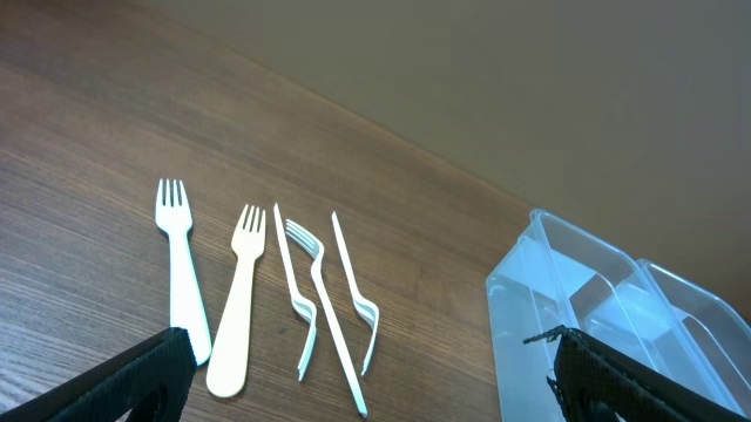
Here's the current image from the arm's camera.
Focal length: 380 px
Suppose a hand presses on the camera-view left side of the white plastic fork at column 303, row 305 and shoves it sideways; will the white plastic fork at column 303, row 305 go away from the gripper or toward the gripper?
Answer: Toward the gripper.
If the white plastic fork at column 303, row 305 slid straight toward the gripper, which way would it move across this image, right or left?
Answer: Right.
